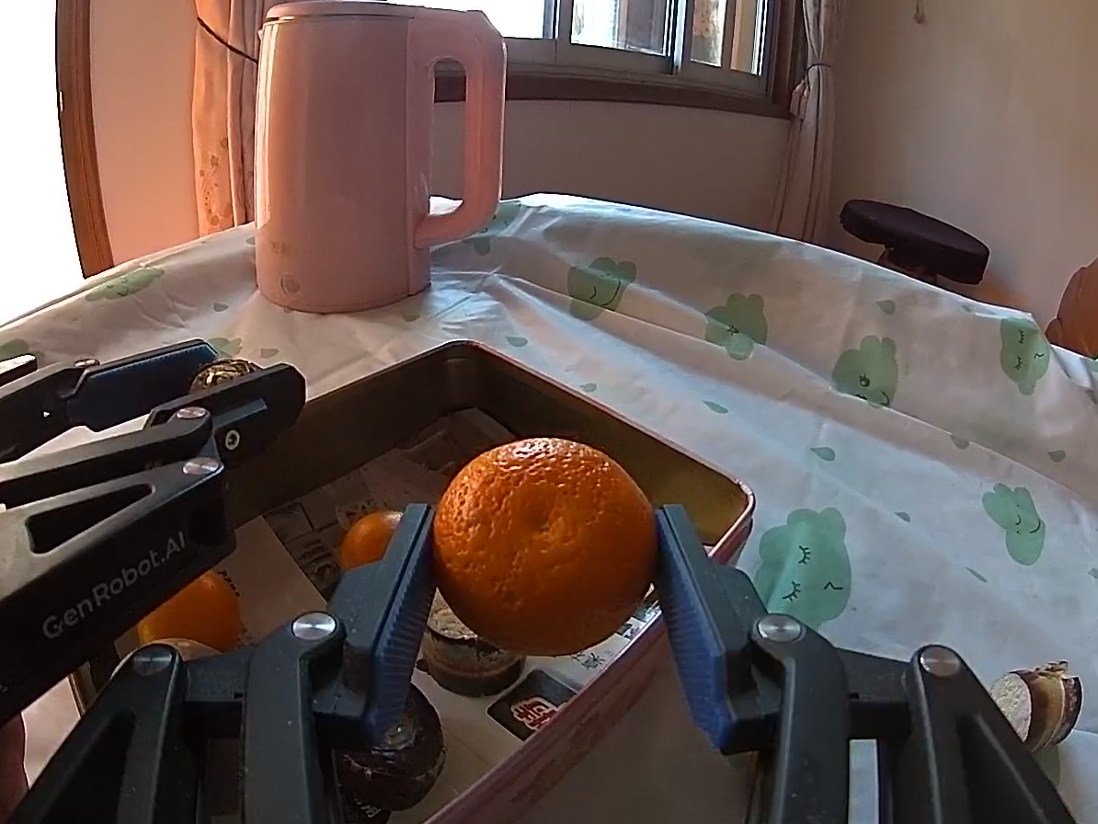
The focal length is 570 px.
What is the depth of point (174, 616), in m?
0.131
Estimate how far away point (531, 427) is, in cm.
24.4
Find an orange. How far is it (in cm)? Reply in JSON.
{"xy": [542, 529], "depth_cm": 10.0}
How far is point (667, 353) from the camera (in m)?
0.331
